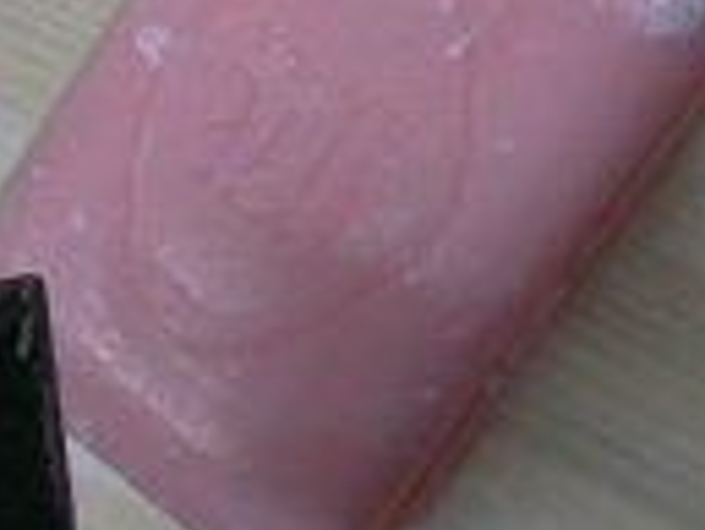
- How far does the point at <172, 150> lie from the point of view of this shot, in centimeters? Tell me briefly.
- In this image, the depth of the point at <172, 150> is roughly 11.9 cm.
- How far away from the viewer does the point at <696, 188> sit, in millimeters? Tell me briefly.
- The depth of the point at <696, 188> is 133 mm.
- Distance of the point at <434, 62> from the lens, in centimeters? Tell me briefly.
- Seen from the camera, the point at <434, 62> lies at a depth of 11.1 cm.
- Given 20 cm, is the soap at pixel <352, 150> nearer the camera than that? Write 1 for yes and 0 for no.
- 1
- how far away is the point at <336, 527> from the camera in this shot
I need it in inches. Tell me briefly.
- The point at <336, 527> has a depth from the camera of 4.6 in.
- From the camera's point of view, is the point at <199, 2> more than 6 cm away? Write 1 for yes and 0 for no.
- 1
